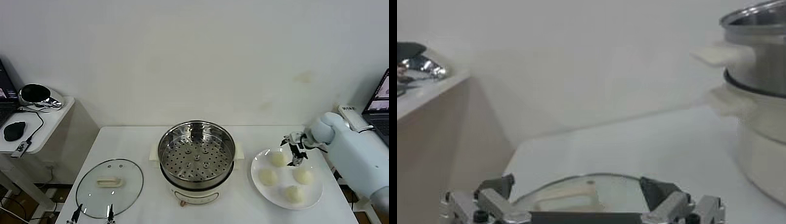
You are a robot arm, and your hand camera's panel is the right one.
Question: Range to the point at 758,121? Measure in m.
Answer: 0.382 meters

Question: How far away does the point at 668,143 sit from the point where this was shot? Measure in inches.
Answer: 24.9 inches

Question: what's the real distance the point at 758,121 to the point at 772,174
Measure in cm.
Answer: 6.6 centimeters

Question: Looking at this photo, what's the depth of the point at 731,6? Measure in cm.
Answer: 71.1 centimeters

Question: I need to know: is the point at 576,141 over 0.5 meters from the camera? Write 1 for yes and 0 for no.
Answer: 1

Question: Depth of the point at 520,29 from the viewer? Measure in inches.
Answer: 29.5 inches

